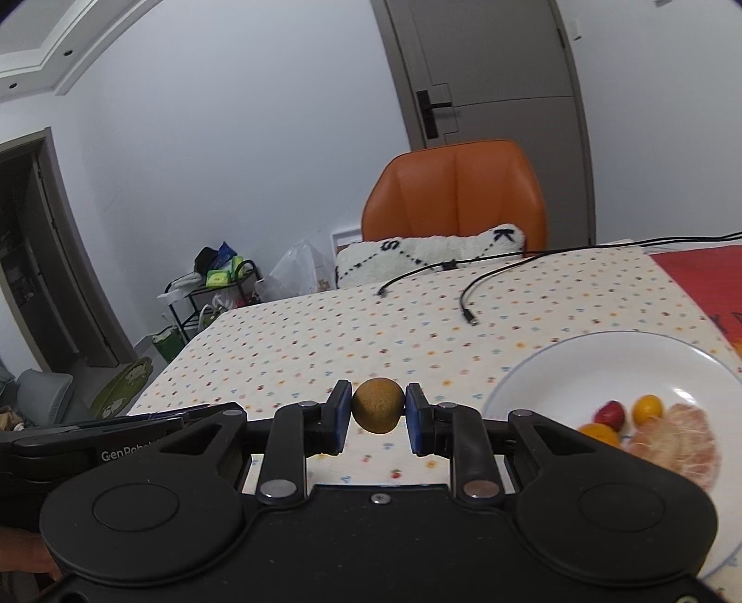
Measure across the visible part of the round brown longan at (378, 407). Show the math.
Real span ≈ 2.1 cm
Opposite edges: (378, 377), (378, 433)
Apparent span = 433 - 377 = 56 px
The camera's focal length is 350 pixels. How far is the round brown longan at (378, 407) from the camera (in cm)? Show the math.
Distance = focal length × real span / apparent span = 350 × 2.1 / 56 = 13.1 cm
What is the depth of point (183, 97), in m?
1.478
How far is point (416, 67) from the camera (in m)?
1.314
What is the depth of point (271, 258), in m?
1.898
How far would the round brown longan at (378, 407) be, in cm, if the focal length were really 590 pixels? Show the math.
Distance = focal length × real span / apparent span = 590 × 2.1 / 56 = 22.1 cm
